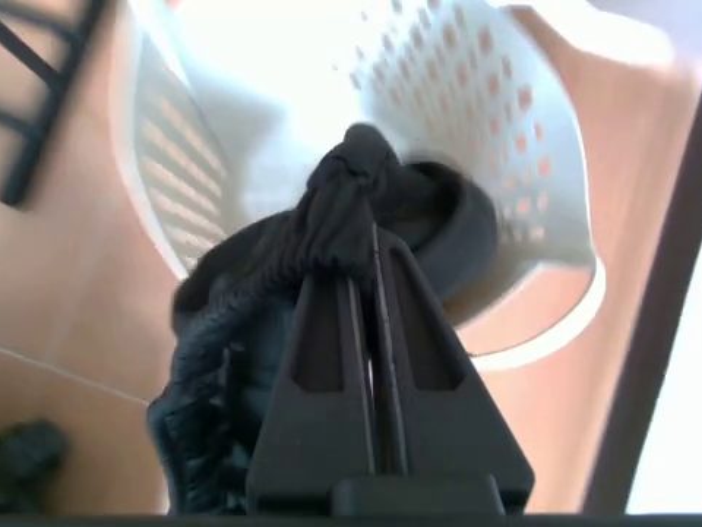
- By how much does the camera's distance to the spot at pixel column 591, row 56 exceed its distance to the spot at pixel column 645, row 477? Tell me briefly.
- Roughly 16.2 centimeters.
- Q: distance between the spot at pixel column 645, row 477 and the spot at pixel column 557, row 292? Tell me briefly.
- Just about 26.5 centimeters.
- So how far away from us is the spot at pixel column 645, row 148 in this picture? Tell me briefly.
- Estimated at 77.7 centimeters.
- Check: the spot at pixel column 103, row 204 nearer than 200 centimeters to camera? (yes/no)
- yes
